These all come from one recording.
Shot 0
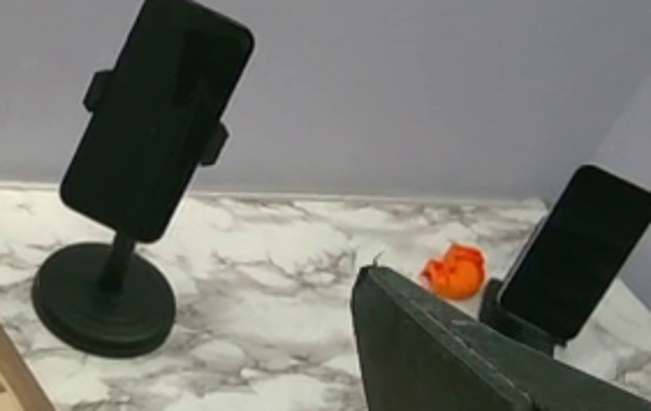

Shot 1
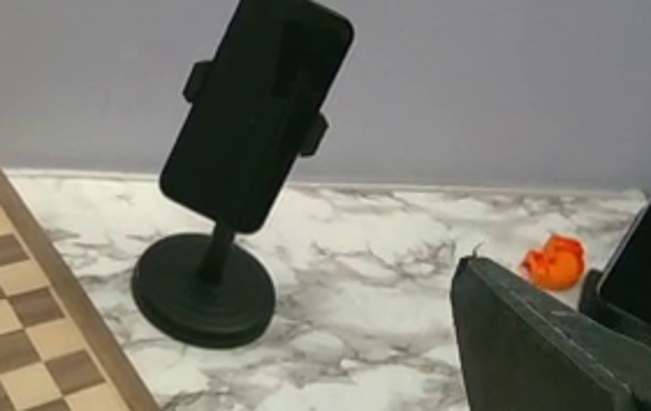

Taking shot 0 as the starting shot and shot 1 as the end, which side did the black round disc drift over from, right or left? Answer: left
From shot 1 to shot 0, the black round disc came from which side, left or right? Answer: right
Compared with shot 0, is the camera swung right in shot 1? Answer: no
